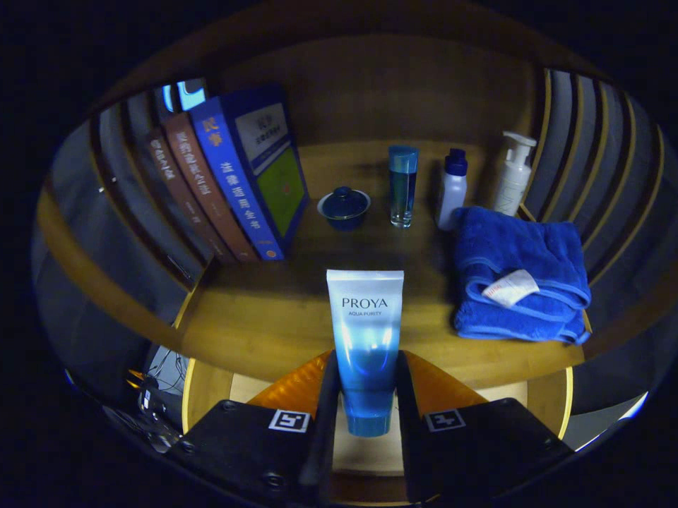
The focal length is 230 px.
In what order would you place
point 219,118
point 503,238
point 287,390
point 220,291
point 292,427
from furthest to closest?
point 220,291 → point 503,238 → point 219,118 → point 287,390 → point 292,427

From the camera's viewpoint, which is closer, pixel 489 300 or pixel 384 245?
pixel 489 300

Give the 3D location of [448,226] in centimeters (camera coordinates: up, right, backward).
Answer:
(5.2, 17.0, -33.2)

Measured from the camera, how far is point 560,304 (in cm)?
15.6

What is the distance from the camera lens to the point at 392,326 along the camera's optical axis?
11.0 cm

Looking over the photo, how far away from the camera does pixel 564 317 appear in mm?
147

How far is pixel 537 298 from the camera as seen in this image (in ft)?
0.559

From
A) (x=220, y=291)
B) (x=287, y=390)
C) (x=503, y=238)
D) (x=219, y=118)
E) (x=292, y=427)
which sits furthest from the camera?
(x=220, y=291)

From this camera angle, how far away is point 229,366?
242mm

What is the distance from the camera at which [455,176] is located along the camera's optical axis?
0.274 metres

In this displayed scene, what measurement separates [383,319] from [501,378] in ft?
0.658

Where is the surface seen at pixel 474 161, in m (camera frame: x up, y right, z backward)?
(0.191, 0.230, -0.325)

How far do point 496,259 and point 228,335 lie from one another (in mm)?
352

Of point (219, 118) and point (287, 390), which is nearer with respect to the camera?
point (287, 390)

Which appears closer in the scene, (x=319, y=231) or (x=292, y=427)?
(x=292, y=427)

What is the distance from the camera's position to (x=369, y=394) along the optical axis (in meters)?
0.111

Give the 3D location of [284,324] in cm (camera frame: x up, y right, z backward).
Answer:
(-10.1, -7.2, -27.7)

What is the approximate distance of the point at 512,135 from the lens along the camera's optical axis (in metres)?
0.207

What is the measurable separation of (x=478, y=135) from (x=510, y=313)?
0.319m

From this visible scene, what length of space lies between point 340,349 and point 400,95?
36.9 centimetres

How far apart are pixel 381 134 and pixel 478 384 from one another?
0.417 m

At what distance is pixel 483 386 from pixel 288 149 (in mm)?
451

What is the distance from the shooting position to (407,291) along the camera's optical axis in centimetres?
27.9
